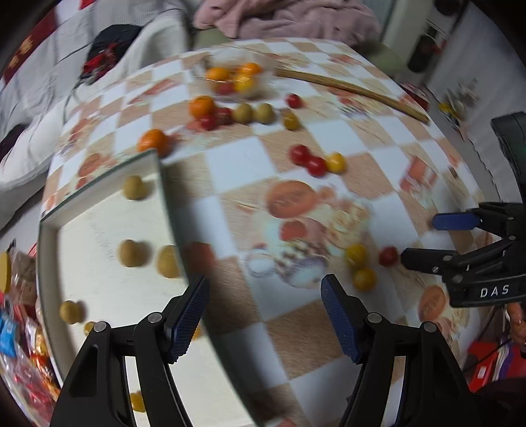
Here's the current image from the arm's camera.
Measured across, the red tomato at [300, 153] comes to 2.2 centimeters.
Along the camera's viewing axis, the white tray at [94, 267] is 15.9 centimeters out.
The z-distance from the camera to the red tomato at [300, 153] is 19.7 centimeters.
